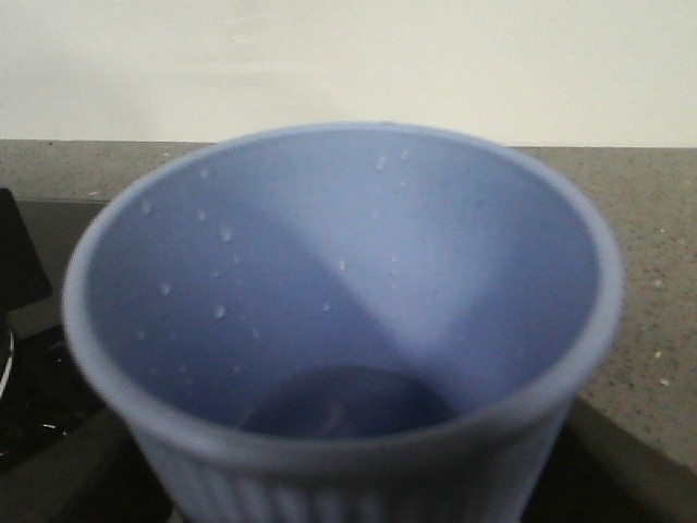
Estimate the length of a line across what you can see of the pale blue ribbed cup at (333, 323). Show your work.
Physical span ~ 7.9 cm
Opposite edges: (65, 323), (616, 323)
Span in pixels = 616 - 65 = 551 px
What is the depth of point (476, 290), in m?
0.123
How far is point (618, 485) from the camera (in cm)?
6.8
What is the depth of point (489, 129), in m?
0.359
